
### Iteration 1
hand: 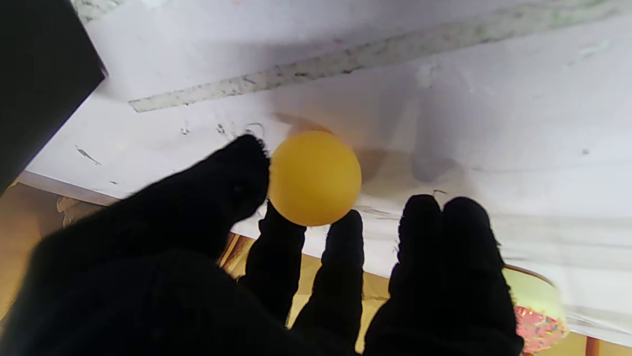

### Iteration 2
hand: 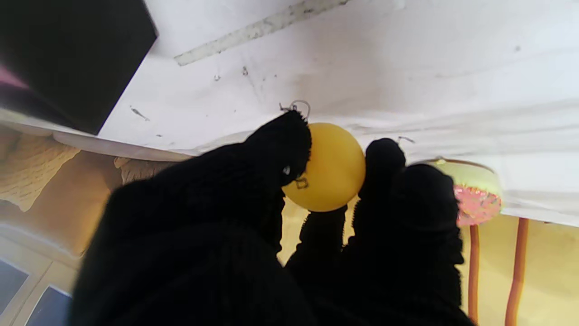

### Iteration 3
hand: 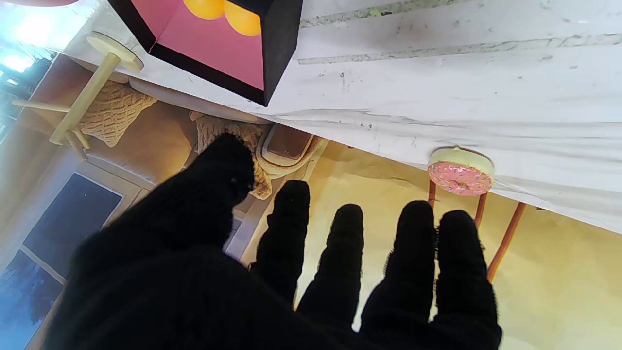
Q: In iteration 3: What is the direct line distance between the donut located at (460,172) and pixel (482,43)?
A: It's about 190 millimetres.
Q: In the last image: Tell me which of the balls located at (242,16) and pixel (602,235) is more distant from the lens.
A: Pixel (602,235).
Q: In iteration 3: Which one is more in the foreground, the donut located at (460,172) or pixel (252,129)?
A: The donut located at (460,172) is in front.
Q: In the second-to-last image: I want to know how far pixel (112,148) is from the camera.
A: About 558 millimetres from the camera.
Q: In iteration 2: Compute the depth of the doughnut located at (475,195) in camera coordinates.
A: Looks like 207 millimetres.
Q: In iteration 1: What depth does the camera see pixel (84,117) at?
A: Pixel (84,117) sits about 201 millimetres away.
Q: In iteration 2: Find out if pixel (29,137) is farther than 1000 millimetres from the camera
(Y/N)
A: N.
